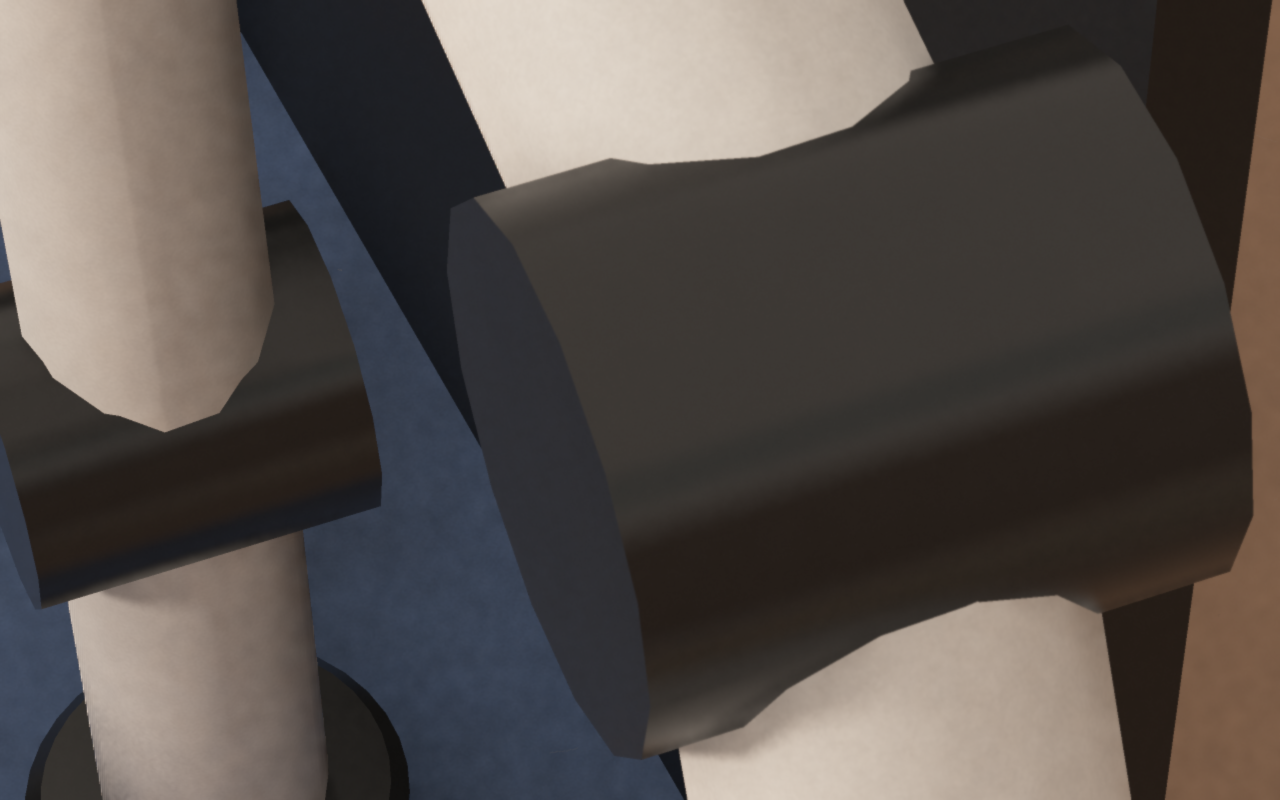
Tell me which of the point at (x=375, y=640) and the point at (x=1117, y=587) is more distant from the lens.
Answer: The point at (x=375, y=640)
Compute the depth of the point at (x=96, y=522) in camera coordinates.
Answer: 93.7 cm
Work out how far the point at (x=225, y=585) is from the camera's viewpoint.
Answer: 97.7 cm
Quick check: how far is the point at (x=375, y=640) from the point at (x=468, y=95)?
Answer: 59.7 cm
